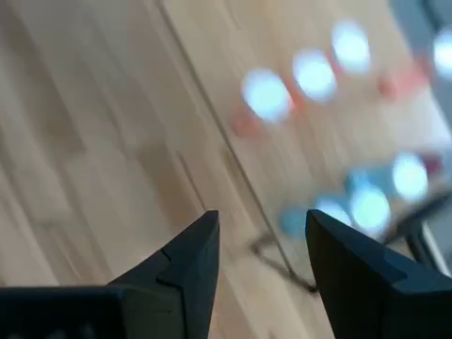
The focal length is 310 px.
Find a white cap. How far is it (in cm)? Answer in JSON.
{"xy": [266, 97], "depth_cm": 17.6}
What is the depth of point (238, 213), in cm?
37.9
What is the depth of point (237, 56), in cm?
24.0
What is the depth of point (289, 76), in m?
0.250
